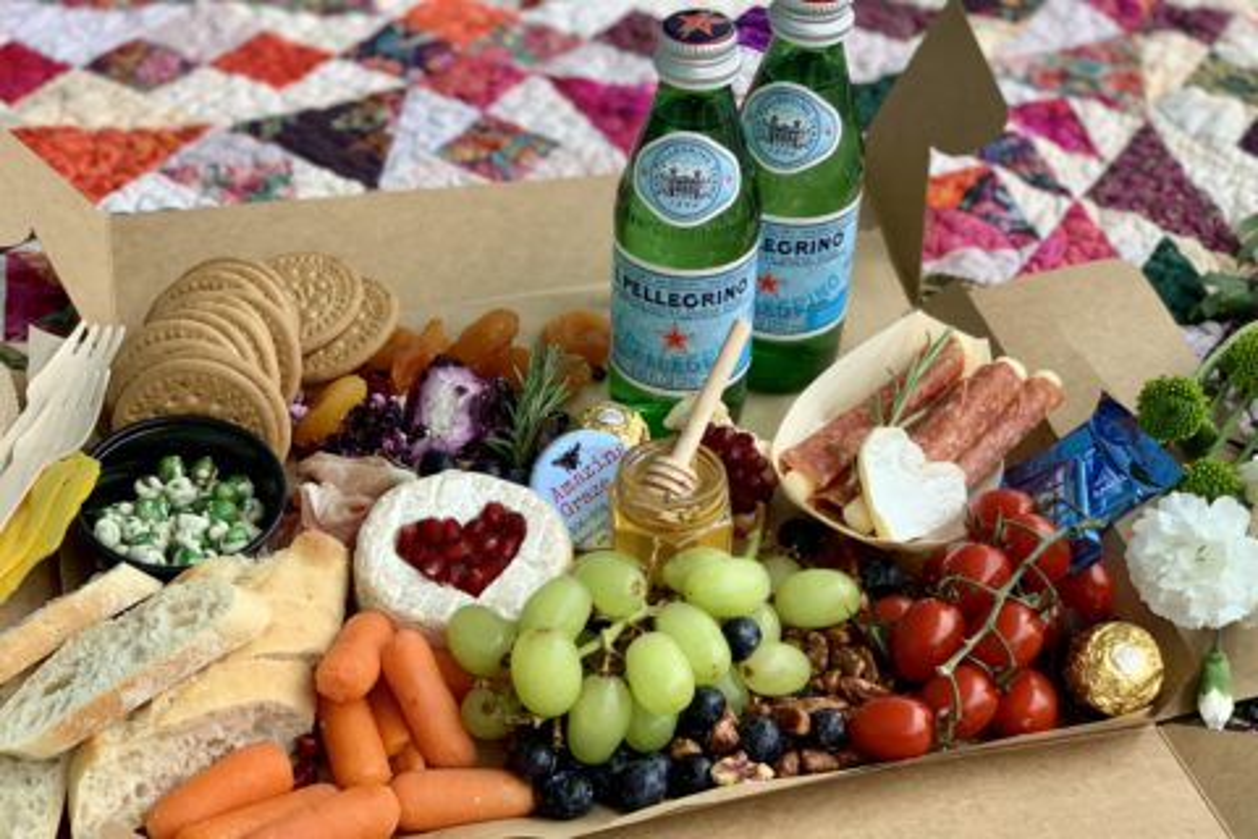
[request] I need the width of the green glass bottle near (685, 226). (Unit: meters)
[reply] around 0.05 m
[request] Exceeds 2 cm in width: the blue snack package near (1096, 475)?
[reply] yes
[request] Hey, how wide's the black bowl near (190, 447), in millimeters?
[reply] around 68 mm
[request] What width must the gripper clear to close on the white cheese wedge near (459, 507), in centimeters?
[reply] around 8 cm
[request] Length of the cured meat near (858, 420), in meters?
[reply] around 0.08 m
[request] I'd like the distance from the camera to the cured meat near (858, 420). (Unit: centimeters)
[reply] around 93 cm
